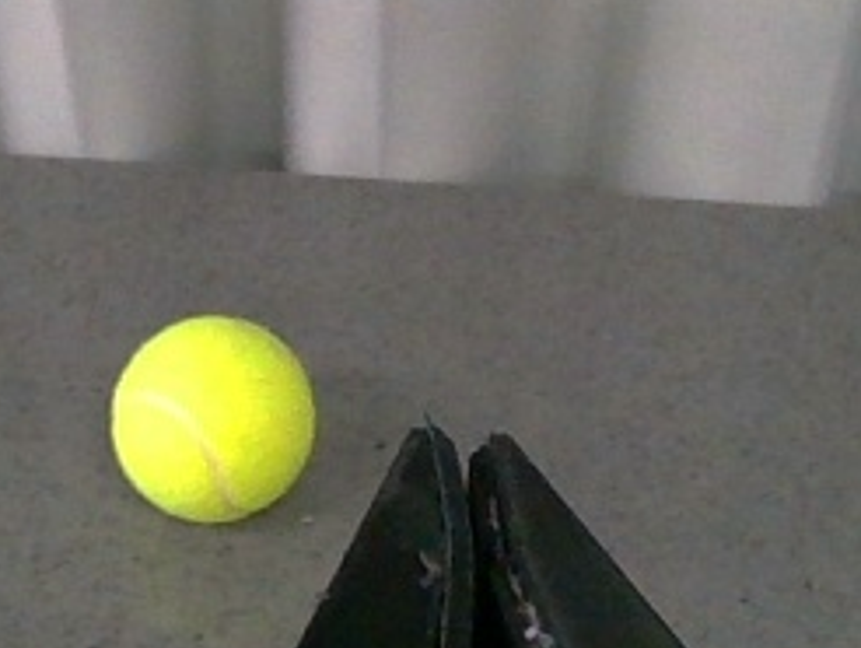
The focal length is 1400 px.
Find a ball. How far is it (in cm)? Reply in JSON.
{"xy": [211, 404], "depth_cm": 45.3}
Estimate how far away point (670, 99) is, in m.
0.649
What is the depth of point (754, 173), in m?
0.657
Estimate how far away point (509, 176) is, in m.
0.690
